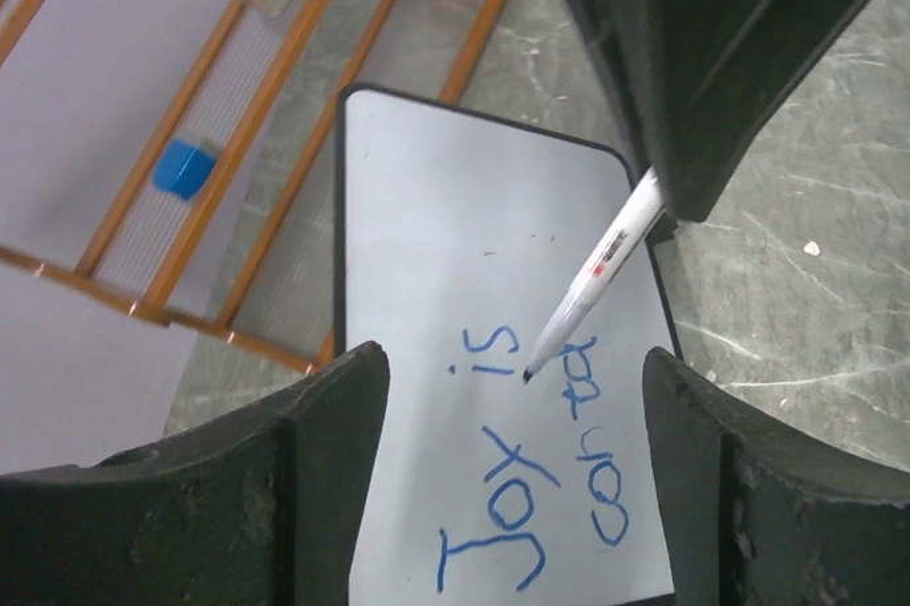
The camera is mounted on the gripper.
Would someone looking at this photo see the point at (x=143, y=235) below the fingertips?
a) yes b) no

b

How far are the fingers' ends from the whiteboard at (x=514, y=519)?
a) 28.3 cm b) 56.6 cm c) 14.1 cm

c

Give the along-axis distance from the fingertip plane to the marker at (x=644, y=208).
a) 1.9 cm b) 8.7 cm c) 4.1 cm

c

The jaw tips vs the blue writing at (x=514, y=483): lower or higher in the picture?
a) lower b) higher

b

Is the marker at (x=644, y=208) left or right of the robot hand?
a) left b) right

b

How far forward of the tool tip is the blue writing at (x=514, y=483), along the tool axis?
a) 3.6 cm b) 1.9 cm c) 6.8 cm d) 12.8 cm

b

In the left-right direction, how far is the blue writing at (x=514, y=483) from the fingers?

0.6 cm to the left

